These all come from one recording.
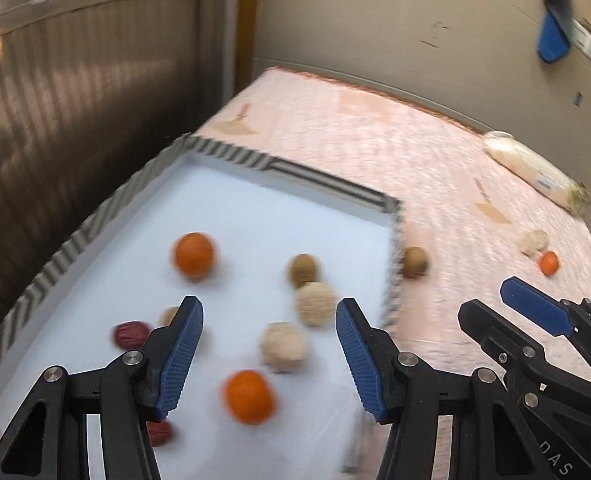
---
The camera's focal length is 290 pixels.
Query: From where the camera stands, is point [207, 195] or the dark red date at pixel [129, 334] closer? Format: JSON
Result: {"result": "dark red date at pixel [129, 334]"}
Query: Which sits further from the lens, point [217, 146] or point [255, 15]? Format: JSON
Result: {"result": "point [255, 15]"}
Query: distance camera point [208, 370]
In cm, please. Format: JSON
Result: {"result_cm": 15.7}
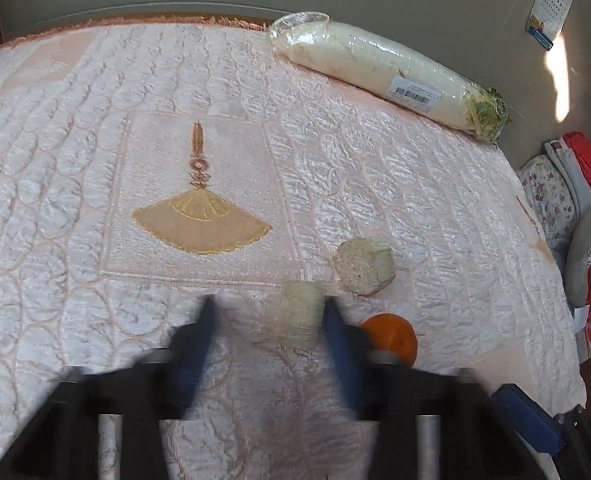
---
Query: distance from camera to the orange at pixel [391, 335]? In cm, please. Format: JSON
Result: {"result_cm": 12.0}
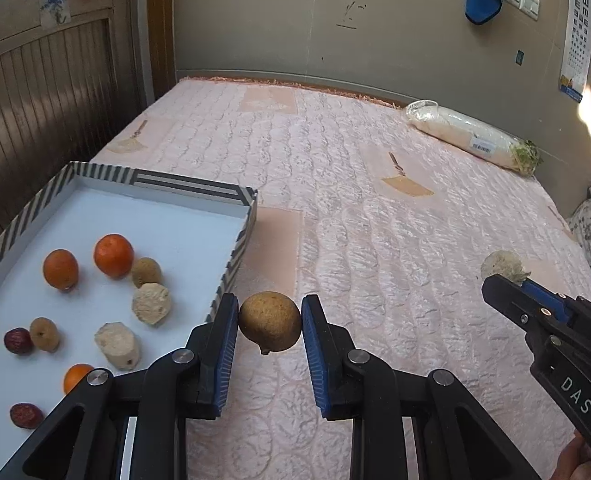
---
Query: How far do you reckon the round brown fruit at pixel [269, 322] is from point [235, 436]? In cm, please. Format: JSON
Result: {"result_cm": 9.4}
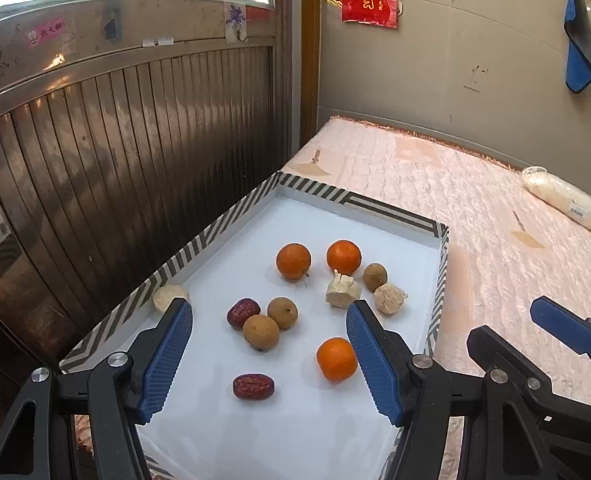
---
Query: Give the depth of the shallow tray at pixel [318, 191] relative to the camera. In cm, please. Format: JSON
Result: {"result_cm": 34.6}
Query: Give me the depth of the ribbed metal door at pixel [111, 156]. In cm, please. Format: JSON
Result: {"result_cm": 28.1}
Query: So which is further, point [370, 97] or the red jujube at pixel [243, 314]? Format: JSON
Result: {"result": "point [370, 97]"}
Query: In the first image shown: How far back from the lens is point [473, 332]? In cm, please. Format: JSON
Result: {"result_cm": 11.7}
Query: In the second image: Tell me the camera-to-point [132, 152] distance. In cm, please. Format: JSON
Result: {"result_cm": 15.7}
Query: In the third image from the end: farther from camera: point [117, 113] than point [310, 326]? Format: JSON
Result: {"result": true}
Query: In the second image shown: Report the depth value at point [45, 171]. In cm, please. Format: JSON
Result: {"result_cm": 12.8}
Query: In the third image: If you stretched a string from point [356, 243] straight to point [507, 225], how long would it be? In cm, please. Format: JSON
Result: {"result_cm": 26.6}
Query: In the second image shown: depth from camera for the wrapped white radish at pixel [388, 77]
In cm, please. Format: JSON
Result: {"result_cm": 24.9}
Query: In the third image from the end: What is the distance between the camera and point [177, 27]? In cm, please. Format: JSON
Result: {"result_cm": 26.6}
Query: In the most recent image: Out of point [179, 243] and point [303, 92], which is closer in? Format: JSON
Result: {"result": "point [179, 243]"}
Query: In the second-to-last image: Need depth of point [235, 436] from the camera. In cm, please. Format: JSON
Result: {"result_cm": 13.9}
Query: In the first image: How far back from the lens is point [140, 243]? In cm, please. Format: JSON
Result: {"result_cm": 20.7}
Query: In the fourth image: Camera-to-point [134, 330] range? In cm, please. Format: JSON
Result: {"result_cm": 20.2}
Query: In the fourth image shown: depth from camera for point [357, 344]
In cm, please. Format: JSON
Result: {"result_cm": 10.3}
